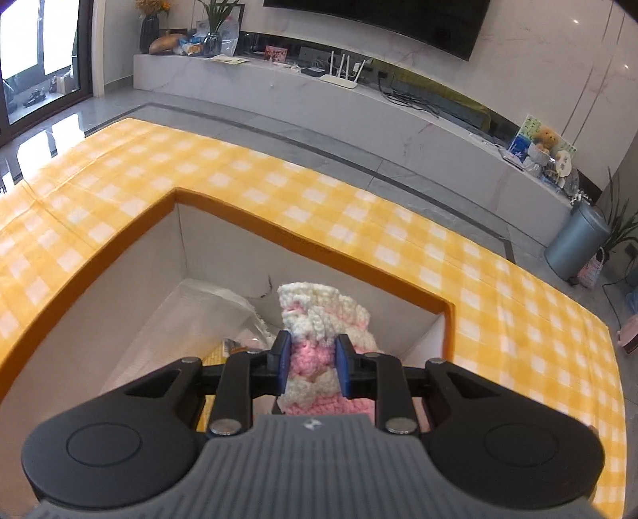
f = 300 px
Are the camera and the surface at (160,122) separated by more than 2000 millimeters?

no

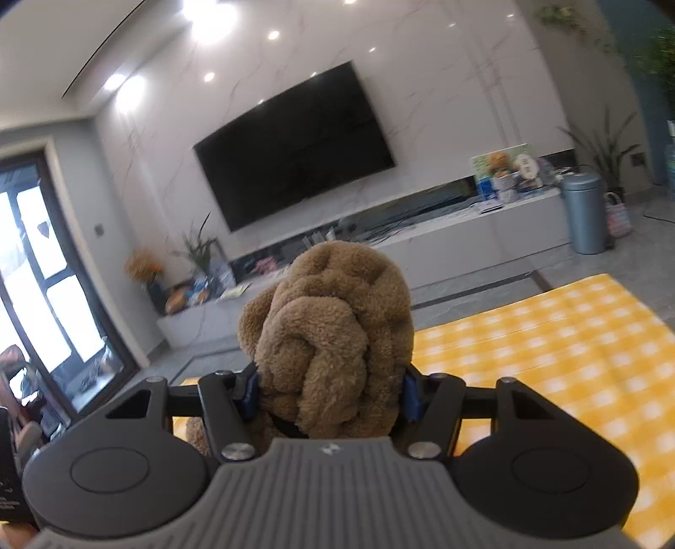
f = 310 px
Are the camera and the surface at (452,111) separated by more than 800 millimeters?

yes

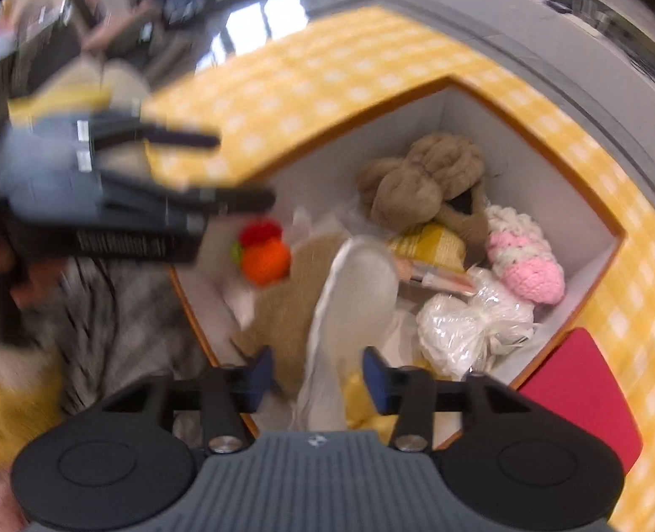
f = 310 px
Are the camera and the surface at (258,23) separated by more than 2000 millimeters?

no

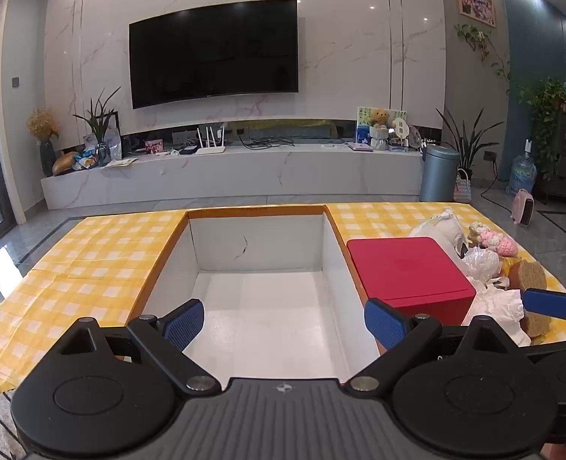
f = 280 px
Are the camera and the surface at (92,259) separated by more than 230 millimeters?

yes

